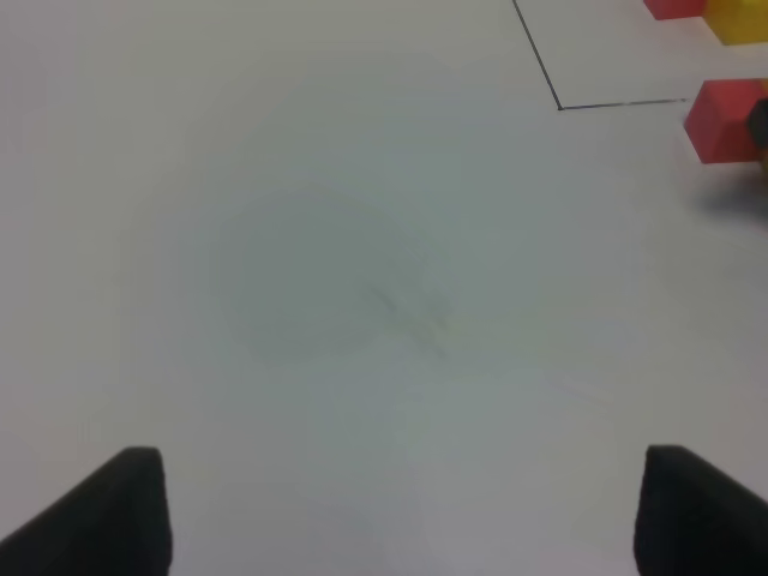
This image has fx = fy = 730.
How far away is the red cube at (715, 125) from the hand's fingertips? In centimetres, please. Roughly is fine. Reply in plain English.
Roughly 43 cm.
